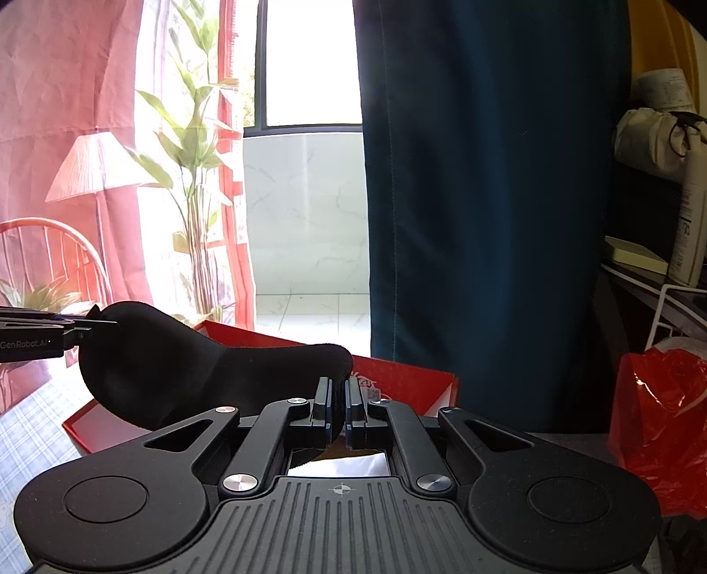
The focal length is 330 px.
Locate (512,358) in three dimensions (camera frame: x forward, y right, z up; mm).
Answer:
(349, 207, -58)

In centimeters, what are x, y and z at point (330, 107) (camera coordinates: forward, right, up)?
(174.0, -4.3, 122.0)

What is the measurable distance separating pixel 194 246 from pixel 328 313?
1.121m

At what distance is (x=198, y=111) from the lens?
0.676 metres

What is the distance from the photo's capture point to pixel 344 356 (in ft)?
0.588

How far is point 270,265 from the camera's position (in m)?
2.059

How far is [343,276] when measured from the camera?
2057 mm

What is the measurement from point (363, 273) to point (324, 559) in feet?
6.646

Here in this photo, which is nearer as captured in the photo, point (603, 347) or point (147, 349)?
point (147, 349)

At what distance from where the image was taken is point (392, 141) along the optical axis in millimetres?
315

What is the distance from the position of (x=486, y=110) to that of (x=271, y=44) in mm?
2042

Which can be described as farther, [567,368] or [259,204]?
[259,204]

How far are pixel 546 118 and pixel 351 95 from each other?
1860 millimetres

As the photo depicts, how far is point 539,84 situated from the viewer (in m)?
0.205

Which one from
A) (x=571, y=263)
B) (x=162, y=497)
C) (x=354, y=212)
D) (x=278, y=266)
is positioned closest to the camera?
(x=162, y=497)

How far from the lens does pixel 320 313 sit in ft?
6.074

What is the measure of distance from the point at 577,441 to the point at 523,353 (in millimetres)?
177

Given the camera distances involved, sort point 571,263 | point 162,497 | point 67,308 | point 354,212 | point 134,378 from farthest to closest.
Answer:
point 354,212 → point 67,308 → point 571,263 → point 134,378 → point 162,497

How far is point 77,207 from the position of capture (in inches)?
17.99

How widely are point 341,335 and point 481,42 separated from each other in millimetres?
1469

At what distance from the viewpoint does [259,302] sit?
2.018m

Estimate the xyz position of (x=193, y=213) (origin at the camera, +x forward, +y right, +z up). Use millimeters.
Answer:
(767, -368, 245)
